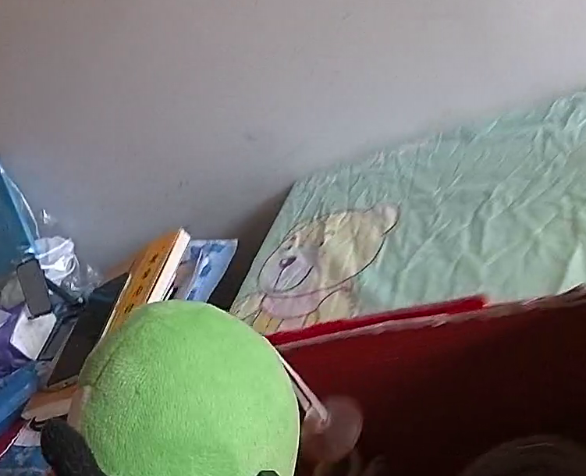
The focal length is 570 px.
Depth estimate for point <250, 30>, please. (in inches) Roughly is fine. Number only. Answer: 25
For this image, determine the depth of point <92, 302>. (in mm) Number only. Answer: 694
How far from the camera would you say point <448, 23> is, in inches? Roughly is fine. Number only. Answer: 22
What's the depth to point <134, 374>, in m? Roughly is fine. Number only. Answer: 0.13
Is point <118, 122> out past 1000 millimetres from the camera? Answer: No.
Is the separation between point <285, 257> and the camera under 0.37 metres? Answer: No.
